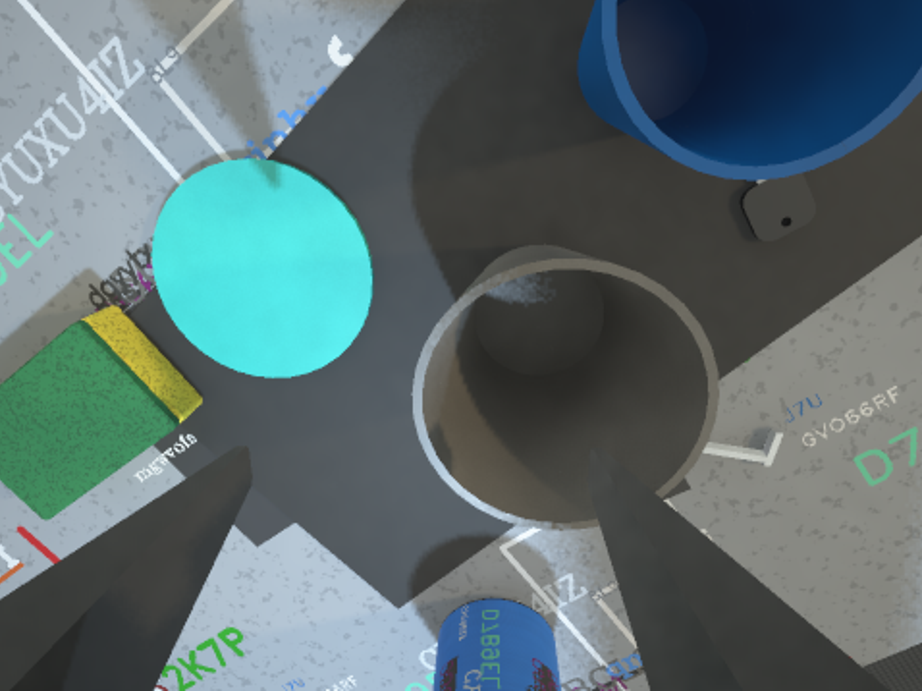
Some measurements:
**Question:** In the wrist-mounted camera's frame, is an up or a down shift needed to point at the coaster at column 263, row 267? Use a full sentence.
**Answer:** To face the coaster at column 263, row 267 head-on, the arm should shift in its camera frame up.

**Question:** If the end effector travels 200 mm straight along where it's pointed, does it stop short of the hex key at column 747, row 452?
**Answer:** no

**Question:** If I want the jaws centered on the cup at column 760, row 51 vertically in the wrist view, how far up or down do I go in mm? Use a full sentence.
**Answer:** The up/down move of the end effector in its own frame that lines it up with the cup at column 760, row 51 is 113 mm up.

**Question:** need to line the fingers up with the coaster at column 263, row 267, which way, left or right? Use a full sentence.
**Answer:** To grasp the coaster at column 263, row 267, the jaws have to slide left.

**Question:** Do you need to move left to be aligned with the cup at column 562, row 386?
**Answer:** no

